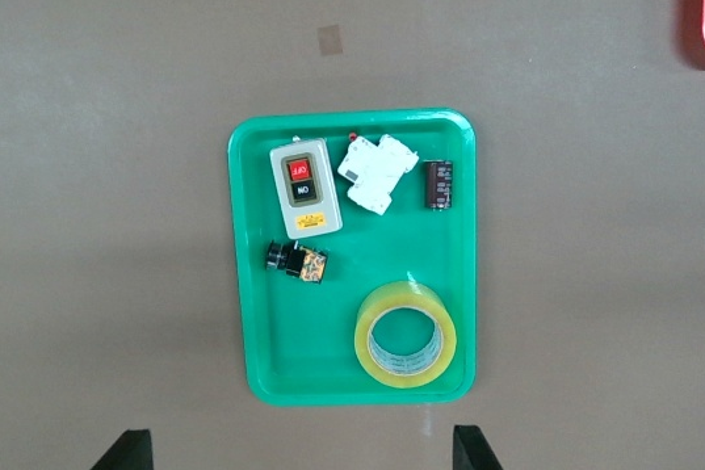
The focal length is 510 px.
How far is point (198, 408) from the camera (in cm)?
63.7
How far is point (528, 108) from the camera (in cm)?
55.0
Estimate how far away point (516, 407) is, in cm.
61.9
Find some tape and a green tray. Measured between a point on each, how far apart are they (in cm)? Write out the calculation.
Tape: pixel (399, 370), depth ≈ 57.1 cm
Green tray: pixel (299, 323), depth ≈ 60.9 cm
Offset across the image ≈ 12.4 cm
Depth offset = 60.9 - 57.1 = 3.8 cm
Total distance = √(offset across the image² + depth offset²) = √(12.4² + 3.8²) = 13.0 cm
